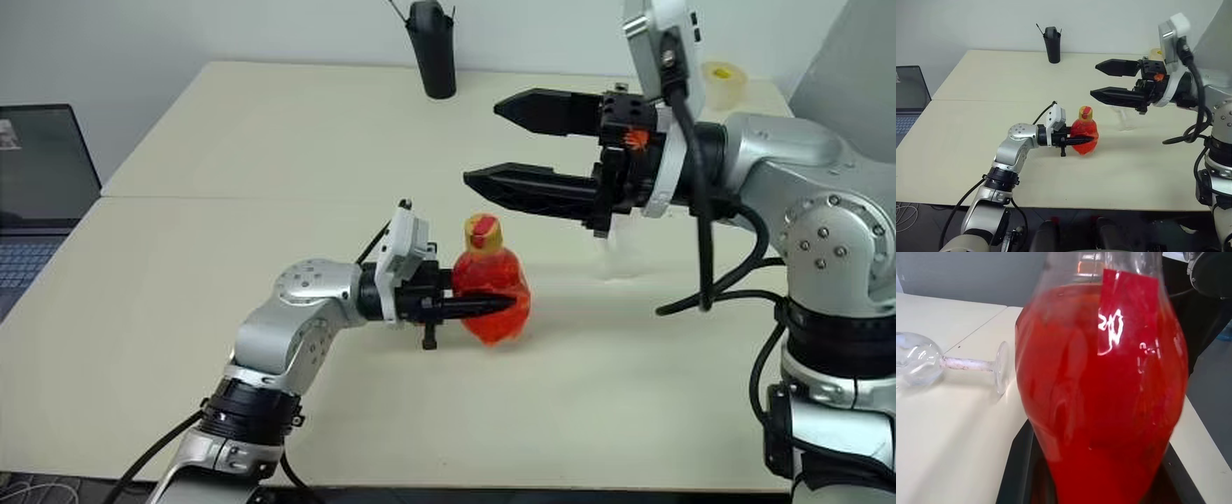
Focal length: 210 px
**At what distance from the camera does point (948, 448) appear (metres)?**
0.200 m.

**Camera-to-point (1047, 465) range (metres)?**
0.061 m.

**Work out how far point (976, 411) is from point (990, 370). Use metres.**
0.057 m.

